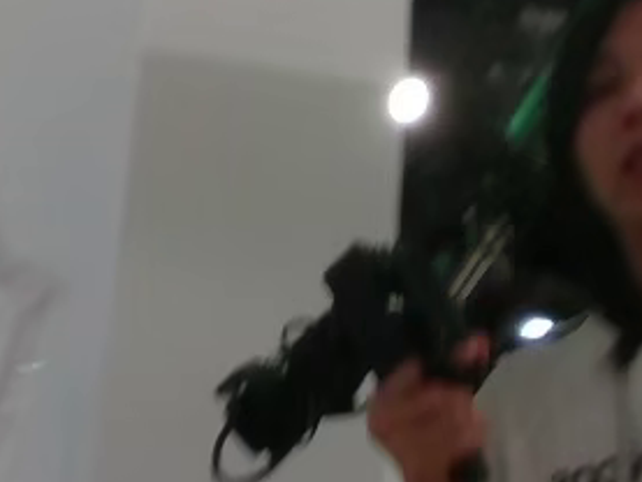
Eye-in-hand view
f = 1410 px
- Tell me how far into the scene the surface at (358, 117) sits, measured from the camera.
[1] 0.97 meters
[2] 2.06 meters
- 2
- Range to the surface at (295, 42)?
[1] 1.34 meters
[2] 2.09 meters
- 2
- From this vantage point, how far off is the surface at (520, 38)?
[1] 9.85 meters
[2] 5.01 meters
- 2
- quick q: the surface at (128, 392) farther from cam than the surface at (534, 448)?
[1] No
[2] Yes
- 2
